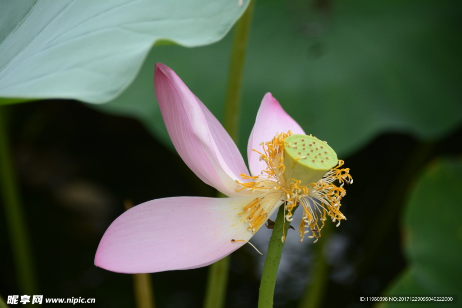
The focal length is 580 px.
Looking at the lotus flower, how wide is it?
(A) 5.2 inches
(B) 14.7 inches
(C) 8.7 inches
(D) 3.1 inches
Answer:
A
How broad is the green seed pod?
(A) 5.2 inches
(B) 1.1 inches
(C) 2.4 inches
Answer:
B
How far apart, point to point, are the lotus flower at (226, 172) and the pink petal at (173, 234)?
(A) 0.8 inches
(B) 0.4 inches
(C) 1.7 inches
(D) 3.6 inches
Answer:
C
